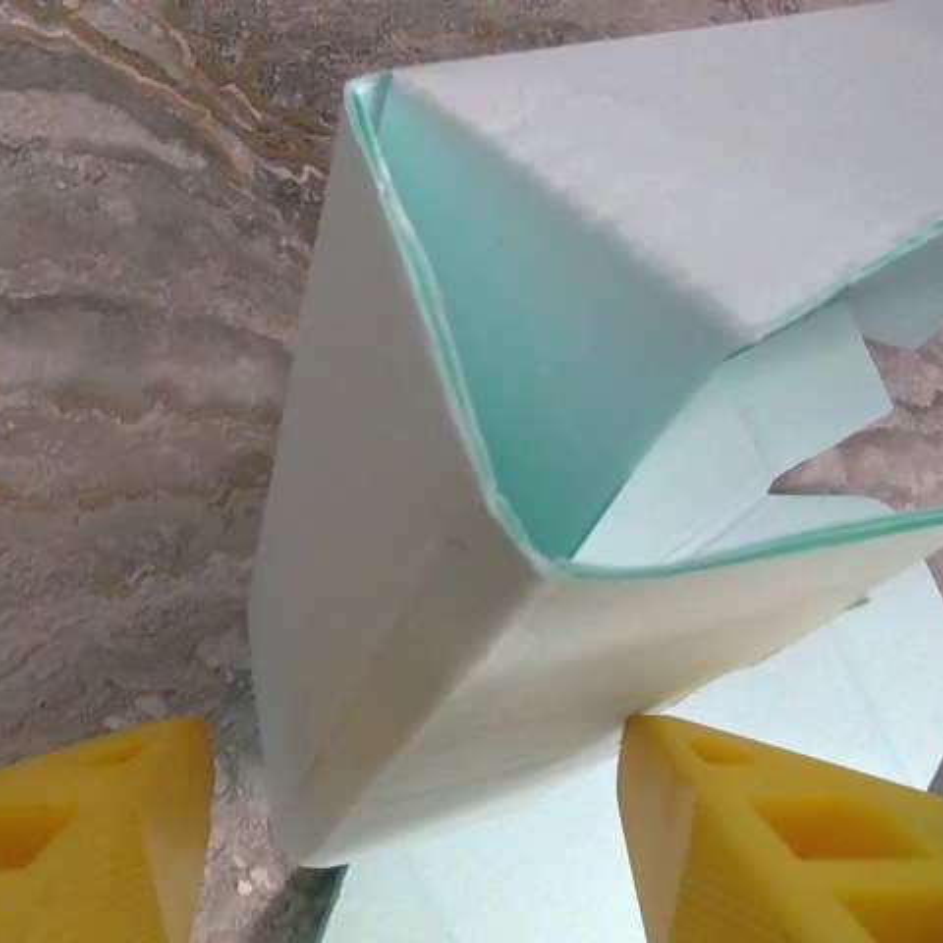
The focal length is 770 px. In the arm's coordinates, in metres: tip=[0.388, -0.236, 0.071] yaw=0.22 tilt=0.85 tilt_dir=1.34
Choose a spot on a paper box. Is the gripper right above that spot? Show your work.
Paper box: pixel (496, 545)
Spot straight below the gripper: (413, 762)
Error right in the picture: about -0.015 m (as if seen from straight overhead; perspective puts the point's pixel right of the landing spot)
Error up in the picture: about 0.018 m
Picture right, in the arm's axes = (cos(yaw), sin(yaw)) = (cos(0.22), sin(0.22)) = (0.976, 0.218)
Picture up, in the arm's axes = (-sin(yaw), cos(yaw)) = (-0.218, 0.976)
Move = error right * picture right + error up * picture up = -0.015 * (0.976, 0.218) + 0.018 * (-0.218, 0.976) = (-0.019, 0.014) m
New position = tip + move = (0.388, -0.236) + (-0.019, 0.014) = (0.369, -0.222) m
Length of the move = sqrt((-0.019)^2 + 0.014^2) = 0.024 m
Lined up (within 0.02 m)? 0.024 >= 0.02, so no
